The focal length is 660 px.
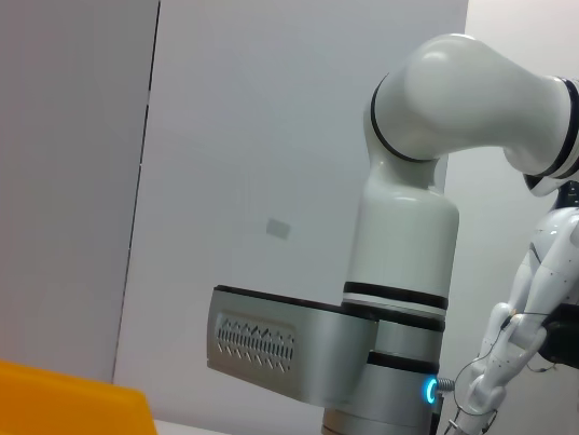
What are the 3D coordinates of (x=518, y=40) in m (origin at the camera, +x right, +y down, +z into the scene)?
(0.838, -0.649, 2.440)

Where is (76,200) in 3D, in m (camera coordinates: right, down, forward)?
(-0.241, -0.019, 0.749)

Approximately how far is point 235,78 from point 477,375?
4.598ft

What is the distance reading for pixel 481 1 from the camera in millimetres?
2470

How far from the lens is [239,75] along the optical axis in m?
0.86

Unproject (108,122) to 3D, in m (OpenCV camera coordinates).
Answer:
(-0.218, -0.114, 0.801)

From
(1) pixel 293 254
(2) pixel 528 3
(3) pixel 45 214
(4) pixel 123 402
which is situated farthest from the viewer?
(2) pixel 528 3

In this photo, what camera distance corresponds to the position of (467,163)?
257.4cm

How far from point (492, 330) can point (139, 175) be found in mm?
1565

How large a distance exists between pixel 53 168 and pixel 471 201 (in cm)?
210.6

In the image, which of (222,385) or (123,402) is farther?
(222,385)

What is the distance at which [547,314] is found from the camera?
1.80m

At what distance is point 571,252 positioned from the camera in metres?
1.79

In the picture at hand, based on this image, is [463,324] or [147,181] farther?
[463,324]

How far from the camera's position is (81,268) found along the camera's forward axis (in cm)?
77.7

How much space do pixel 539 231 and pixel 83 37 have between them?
5.190 feet

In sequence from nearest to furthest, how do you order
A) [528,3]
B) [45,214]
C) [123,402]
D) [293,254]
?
[123,402]
[45,214]
[293,254]
[528,3]

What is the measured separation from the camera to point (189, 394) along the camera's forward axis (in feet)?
2.83

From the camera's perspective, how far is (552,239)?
6.108 feet

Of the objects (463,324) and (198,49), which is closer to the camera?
(198,49)

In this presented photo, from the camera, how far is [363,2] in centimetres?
84.2

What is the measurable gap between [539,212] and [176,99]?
1986 millimetres

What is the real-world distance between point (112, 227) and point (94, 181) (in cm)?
7.8
